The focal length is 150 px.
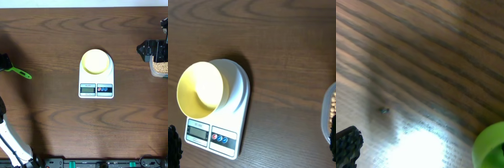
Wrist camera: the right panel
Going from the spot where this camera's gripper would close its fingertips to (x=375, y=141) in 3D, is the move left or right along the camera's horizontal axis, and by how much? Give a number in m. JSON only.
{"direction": "left", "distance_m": 0.040}

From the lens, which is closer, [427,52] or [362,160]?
[427,52]

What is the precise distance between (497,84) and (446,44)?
42 mm

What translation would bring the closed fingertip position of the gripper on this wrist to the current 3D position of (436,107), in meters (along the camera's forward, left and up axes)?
(0.008, -0.003, 0.018)

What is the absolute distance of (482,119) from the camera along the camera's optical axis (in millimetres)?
98

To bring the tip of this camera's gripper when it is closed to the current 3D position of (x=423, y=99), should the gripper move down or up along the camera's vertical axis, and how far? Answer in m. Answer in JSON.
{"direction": "up", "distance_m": 0.024}

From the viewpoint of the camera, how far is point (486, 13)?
88mm

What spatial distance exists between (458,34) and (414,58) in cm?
3.2

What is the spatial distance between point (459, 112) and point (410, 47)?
5.4 cm

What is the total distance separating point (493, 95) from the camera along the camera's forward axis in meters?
0.094

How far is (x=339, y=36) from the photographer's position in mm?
107

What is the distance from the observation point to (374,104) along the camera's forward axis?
0.110m

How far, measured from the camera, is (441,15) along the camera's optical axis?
0.304ft

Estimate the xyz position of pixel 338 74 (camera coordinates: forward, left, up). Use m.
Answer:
(0.111, 0.057, 0.007)

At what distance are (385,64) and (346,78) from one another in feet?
0.098

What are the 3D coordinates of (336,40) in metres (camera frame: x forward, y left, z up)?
(0.107, 0.056, 0.030)

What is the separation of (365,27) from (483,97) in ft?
0.296

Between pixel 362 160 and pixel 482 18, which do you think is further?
pixel 362 160

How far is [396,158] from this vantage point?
4.48 inches

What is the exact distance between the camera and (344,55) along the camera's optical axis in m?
0.108

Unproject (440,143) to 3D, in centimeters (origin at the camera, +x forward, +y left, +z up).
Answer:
(10.6, -1.5, -4.2)

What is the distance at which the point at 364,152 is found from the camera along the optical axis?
0.386 feet

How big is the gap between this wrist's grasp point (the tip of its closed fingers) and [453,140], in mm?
19

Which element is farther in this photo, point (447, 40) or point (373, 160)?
point (373, 160)

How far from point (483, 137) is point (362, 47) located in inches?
3.92
